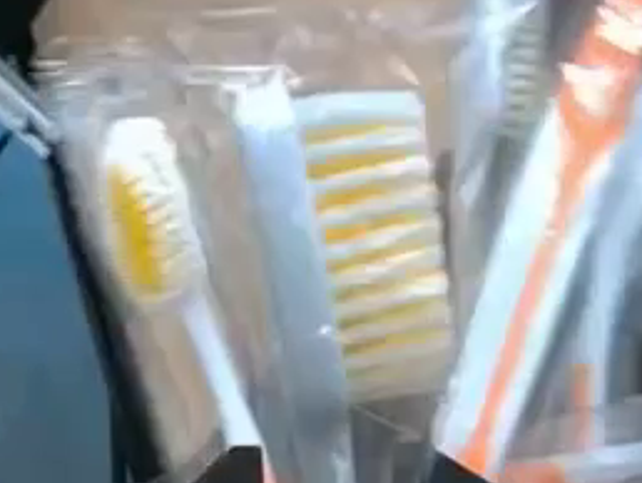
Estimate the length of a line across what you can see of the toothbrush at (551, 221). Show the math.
Physical size ≈ 1.3 cm
Edges: (508, 207), (591, 234)
Size in pixels = √((591 − 508)² + (234 − 207)²) = 87 px
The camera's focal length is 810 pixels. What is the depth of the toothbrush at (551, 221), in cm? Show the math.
Depth = focal length × physical size / size in pixels = 810 × 1.3 / 87 = 12.1 cm
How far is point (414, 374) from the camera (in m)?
0.133
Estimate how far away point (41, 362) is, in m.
2.174
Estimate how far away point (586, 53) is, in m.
0.123
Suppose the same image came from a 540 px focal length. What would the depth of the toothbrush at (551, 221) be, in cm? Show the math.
Depth = focal length × physical size / size in pixels = 540 × 1.3 / 87 = 8.1 cm
